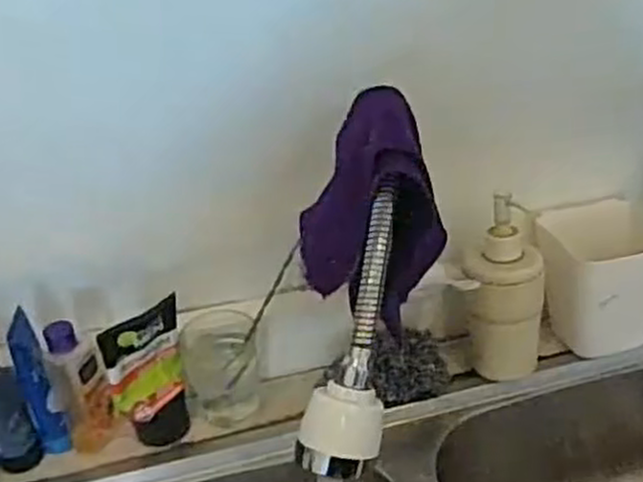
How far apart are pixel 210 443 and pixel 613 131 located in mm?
512

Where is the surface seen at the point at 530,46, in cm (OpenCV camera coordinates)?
(20.5, -19.0, 73.4)

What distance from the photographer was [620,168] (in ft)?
2.579

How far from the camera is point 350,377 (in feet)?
1.506

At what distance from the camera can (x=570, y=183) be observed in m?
0.780

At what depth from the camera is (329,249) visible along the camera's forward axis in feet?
1.711

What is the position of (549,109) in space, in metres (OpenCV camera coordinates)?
(0.233, -0.134, 0.759)

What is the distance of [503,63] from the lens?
734 mm

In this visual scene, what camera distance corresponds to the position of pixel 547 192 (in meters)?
0.778

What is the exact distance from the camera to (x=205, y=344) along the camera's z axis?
71.3cm

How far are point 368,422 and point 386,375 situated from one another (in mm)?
252

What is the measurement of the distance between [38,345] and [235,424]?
188 mm

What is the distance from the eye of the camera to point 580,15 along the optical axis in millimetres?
734

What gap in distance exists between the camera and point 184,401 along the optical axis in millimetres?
720

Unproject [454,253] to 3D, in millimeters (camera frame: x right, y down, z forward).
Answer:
(133, 12, 741)
